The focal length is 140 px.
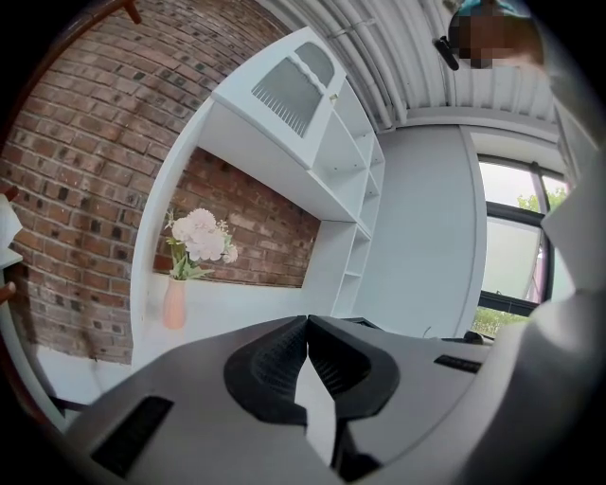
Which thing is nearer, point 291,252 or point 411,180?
point 291,252

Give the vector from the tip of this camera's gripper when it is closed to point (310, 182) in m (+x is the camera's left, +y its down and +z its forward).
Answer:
(-0.004, -0.257, 0.344)

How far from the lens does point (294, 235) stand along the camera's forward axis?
0.83 metres

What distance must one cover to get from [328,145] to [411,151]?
119.2 centimetres

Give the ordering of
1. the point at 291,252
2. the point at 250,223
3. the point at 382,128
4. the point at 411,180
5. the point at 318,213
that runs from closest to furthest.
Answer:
1. the point at 250,223
2. the point at 318,213
3. the point at 291,252
4. the point at 411,180
5. the point at 382,128

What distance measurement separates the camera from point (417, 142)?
3.641ft

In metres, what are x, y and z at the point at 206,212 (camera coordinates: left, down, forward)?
(0.212, -0.066, 0.268)

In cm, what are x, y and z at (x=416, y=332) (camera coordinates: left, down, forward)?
(-79.8, 65.0, 79.5)

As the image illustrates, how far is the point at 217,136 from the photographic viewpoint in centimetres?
30.2

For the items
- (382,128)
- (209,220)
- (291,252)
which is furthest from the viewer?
(382,128)

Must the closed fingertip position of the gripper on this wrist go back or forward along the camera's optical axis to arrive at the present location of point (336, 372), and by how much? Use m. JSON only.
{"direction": "back", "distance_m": 0.039}

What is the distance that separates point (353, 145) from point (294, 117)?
403 mm

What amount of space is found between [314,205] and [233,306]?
0.55 meters

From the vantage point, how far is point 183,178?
1.275 ft

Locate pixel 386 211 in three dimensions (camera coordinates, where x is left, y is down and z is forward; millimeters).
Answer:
(-722, -288, 1179)

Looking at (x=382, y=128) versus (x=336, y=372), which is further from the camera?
(x=382, y=128)

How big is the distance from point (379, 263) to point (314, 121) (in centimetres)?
108.7

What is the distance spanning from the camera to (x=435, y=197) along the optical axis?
0.94 metres

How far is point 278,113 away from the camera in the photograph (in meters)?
0.28

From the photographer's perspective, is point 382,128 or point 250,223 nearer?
point 250,223

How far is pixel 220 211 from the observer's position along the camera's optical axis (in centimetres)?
51.4

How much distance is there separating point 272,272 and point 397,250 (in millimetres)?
966

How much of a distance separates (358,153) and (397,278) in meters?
0.92

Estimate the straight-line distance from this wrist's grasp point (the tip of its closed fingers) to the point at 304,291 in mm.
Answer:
725

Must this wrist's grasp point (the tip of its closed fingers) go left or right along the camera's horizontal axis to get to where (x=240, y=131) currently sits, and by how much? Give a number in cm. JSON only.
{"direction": "left", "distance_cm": 16.4}

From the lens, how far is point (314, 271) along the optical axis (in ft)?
2.59

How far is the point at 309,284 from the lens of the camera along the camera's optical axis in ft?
2.60
